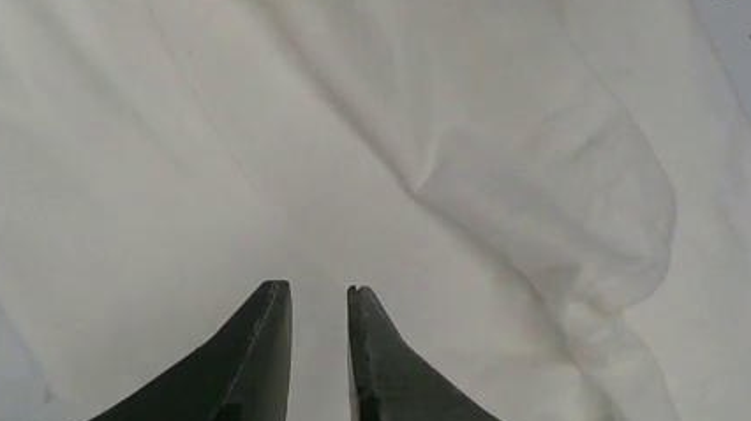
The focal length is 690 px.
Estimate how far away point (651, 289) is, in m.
0.228
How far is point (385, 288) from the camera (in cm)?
21.7
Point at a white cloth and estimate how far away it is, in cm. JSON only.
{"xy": [221, 23], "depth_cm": 22.1}
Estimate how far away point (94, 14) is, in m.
0.216
